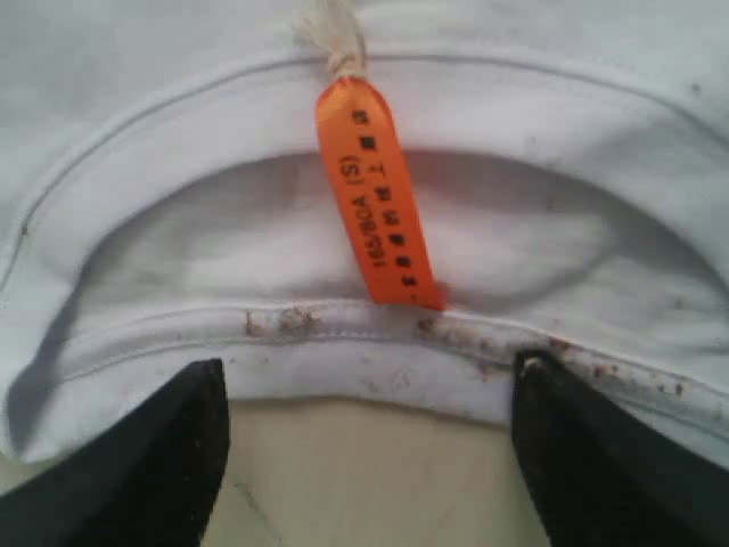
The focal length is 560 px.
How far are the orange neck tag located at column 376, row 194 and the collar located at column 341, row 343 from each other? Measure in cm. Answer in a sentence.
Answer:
They're about 3.9 cm apart.
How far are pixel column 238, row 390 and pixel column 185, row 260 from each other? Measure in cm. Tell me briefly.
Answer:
Roughly 3.3 cm.
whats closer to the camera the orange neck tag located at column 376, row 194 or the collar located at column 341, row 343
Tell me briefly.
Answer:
Looks like the orange neck tag.
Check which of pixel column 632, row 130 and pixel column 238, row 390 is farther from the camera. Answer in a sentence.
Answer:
I'd go with pixel column 238, row 390.
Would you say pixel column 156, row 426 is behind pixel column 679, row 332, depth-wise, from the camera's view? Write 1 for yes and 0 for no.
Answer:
0
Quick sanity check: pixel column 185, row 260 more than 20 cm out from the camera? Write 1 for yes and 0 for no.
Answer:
0
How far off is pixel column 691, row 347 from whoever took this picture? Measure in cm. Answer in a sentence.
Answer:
It's roughly 11.4 cm from the lens.
